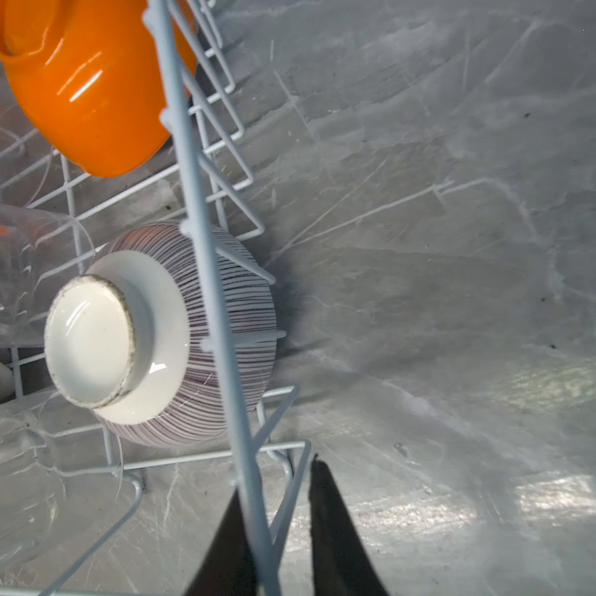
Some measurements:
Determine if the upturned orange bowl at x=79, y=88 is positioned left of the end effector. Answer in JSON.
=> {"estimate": true}
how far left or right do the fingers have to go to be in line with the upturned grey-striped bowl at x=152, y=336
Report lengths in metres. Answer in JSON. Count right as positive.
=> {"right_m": -0.052}
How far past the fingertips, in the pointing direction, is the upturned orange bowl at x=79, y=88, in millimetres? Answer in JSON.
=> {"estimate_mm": 124}
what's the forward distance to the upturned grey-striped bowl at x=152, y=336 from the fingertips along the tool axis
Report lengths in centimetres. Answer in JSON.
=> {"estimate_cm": 4.9}
